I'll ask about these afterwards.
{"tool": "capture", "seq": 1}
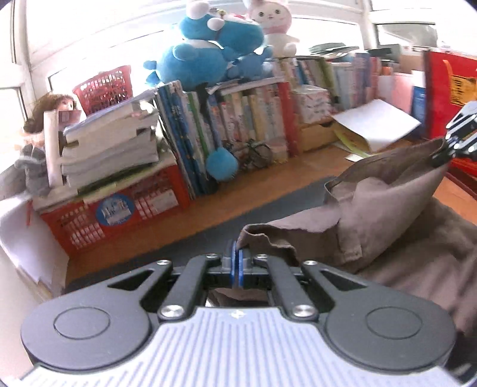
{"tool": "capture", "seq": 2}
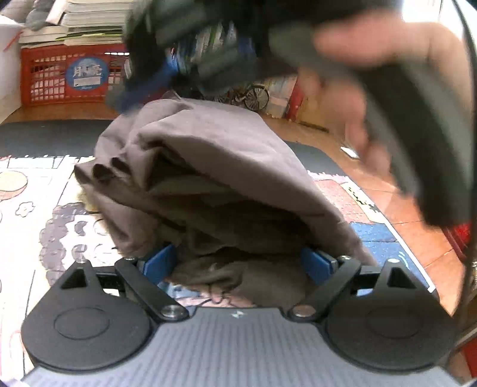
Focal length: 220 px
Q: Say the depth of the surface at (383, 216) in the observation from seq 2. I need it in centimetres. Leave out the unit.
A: 29.8
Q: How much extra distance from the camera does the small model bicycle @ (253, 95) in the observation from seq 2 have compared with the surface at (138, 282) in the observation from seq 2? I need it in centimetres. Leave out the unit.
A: 44.9
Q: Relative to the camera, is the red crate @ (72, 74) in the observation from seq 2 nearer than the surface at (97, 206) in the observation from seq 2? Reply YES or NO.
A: NO
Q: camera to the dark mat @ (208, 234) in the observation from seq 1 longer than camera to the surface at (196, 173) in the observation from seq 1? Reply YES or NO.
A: NO
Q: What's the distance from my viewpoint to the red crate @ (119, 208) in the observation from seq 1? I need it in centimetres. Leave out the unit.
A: 47.1
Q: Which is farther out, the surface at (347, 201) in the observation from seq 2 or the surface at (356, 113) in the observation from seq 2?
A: surface at (347, 201) in the observation from seq 2
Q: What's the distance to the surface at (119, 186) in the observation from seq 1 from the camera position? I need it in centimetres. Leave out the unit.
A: 38.0
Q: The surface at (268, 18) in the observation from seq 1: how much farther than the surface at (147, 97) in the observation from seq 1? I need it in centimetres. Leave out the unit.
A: 17.3
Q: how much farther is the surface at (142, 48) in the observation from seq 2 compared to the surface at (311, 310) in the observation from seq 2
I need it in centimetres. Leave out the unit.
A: 2.5
